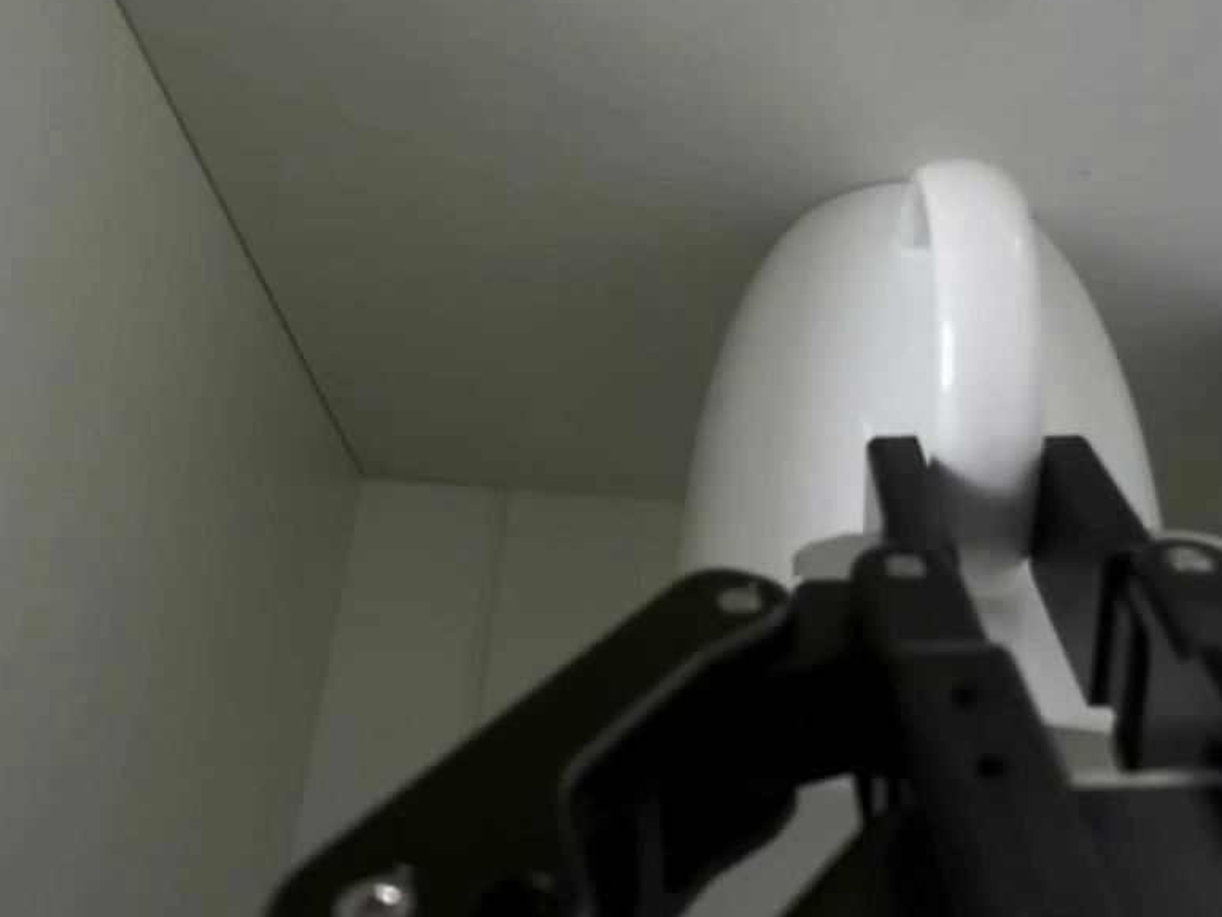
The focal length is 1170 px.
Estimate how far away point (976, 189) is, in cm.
18.3
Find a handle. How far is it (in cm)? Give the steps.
Position in the image: (970, 215)
Endpoints: (963, 161), (1006, 567)
Apparent span = sqrt((1006 - 963)**2 + (567 - 161)**2) = 408 px
Actual span ~ 6.5 cm
Depth = focal length * actual span / apparent span = 1170 * 6.5 / 408 = 18.6 cm
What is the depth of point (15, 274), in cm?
17.1
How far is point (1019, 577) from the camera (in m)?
0.172
